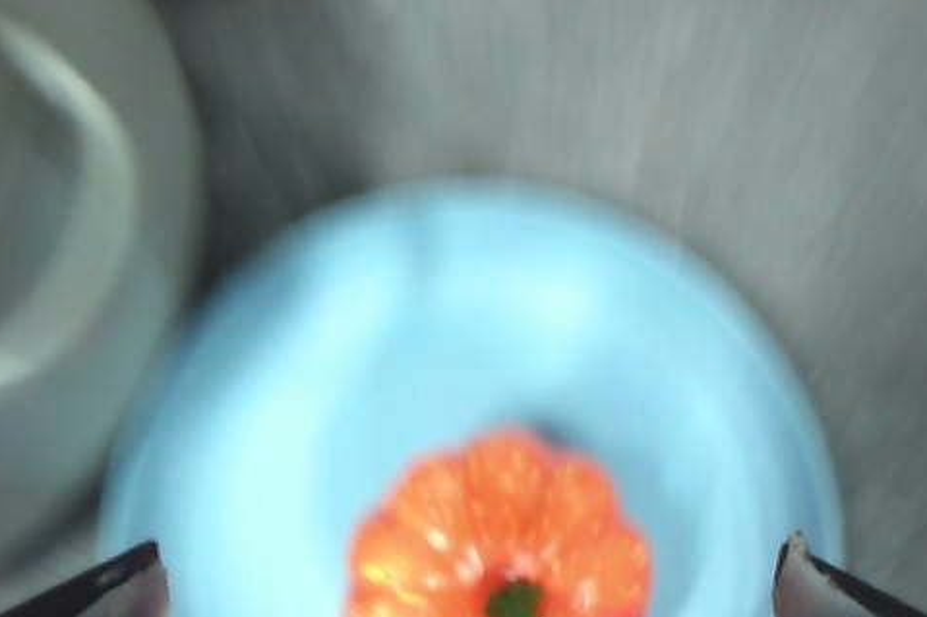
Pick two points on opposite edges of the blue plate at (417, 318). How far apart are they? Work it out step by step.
Real size ~ 20.8 cm
Edges: (103, 523), (840, 523)
Apparent size = 840 - 103 = 737 px
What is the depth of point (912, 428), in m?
0.261
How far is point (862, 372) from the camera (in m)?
0.266
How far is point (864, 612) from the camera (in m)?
0.109
